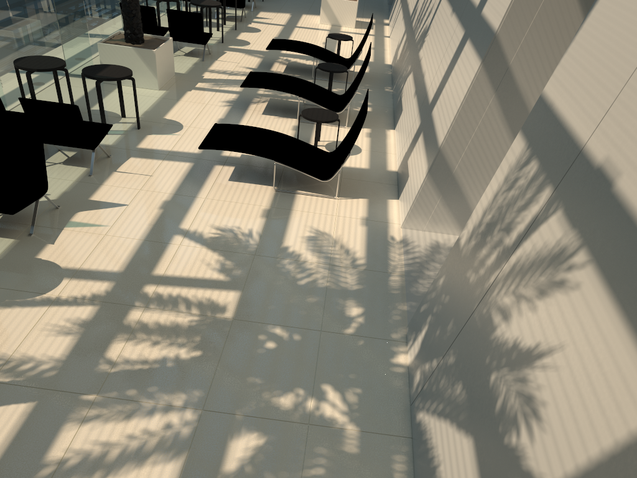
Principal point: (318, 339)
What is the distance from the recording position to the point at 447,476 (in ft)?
11.1

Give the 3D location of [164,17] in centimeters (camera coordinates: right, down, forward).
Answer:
(-394, -824, 1387)

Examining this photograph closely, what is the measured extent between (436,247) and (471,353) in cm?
309

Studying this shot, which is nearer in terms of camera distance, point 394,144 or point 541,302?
point 541,302

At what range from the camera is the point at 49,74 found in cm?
919

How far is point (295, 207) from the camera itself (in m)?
6.81

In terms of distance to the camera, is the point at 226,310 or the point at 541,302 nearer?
the point at 541,302

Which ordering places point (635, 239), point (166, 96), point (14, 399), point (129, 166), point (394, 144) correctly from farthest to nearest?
point (166, 96) → point (394, 144) → point (129, 166) → point (14, 399) → point (635, 239)

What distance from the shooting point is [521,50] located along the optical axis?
532 centimetres

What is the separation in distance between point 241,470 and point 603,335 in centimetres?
247

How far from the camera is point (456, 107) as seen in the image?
5.82 metres

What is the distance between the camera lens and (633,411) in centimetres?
203

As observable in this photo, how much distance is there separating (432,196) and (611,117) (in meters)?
3.62

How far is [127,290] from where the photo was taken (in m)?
5.19

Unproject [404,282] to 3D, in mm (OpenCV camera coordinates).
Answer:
(916, -607, 5767)

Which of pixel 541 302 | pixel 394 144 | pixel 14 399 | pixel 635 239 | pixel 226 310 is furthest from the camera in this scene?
pixel 394 144

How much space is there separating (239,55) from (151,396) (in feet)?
33.3

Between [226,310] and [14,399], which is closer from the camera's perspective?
[14,399]

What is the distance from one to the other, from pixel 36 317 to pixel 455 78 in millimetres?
5154

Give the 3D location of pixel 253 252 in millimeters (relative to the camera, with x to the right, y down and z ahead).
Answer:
(-710, -956, 5924)

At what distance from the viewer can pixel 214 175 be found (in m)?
7.26

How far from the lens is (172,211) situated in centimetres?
641

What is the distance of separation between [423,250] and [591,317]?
3983mm
